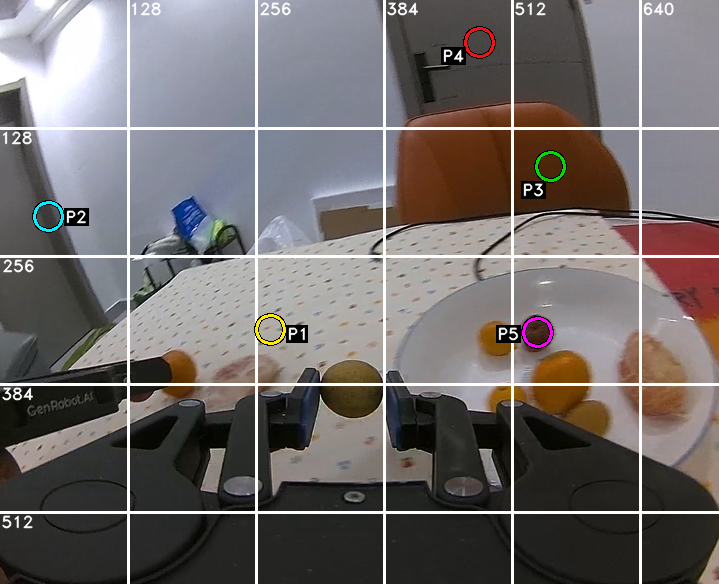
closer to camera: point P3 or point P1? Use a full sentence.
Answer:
Between point P3 and point P1, the lens is nearest to point P1.
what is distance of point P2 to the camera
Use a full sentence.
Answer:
In this image, the depth of point P2 is roughly 197 cm.
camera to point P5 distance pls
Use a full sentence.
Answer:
Point P5 sits 24 cm from the camera.
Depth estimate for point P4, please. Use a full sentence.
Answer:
From where the picture was taken, point P4 is about 128 cm away.
